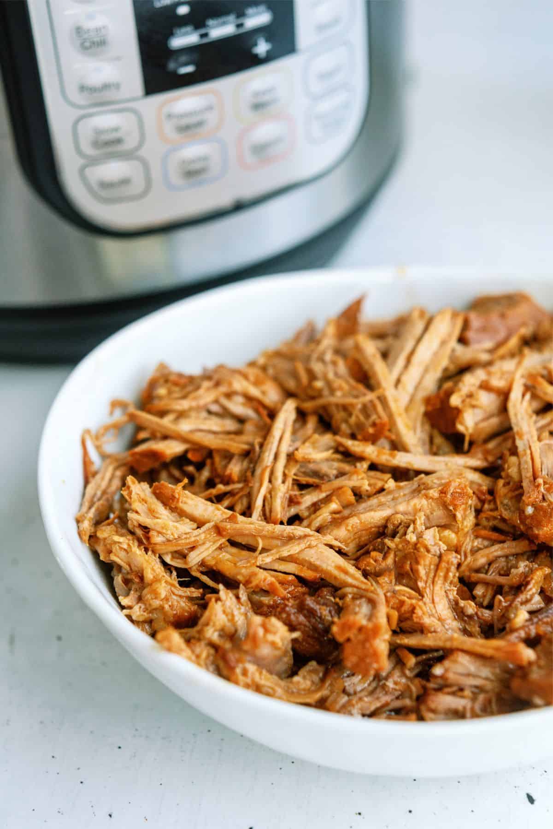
### What distance is the crispy pork piece at (406, 505) from the camera at?
~0.434 metres

### What distance is point (67, 234) from the camera at?
~0.522 metres

### What distance is the control panel button at (108, 133) from the camera at?
~0.497 metres

### What distance is the orange outlined button at (190, 116) from the camera at?
~0.505 metres

### What distance is point (420, 607) from the camera at?
~0.406 metres

### What distance is point (479, 707) from the camera at?
~0.388 metres

### Looking at this photo, what's the depth of point (299, 440)?
~0.474 metres

